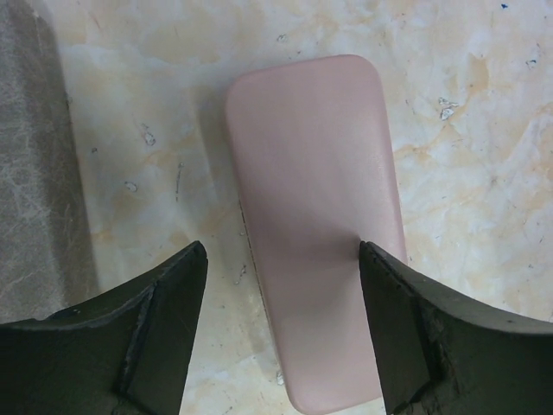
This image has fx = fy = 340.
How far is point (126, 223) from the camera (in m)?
0.16
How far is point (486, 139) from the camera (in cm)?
18.8
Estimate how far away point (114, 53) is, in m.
0.15
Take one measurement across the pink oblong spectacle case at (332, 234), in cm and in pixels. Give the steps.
Physical size ≈ 6.9 cm
Edge pixels: (252, 249), (401, 222)
Size in pixels = √((401 - 252)² + (249 - 222)²) = 151 px
